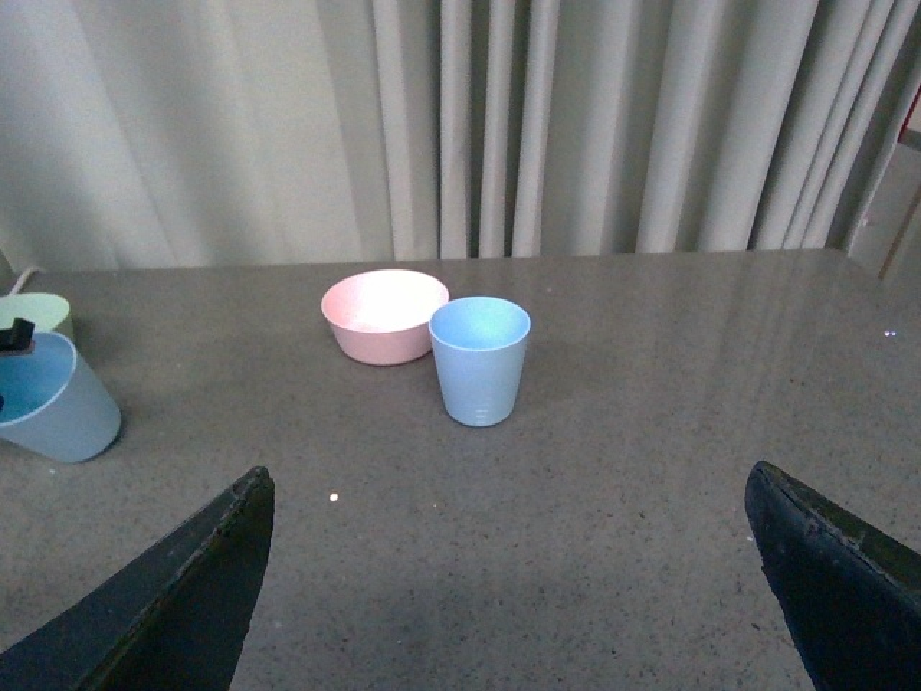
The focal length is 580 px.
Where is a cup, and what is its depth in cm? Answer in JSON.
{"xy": [478, 331], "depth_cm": 46.8}
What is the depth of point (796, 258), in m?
0.705
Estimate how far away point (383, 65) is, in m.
0.577
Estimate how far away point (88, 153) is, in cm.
63.2
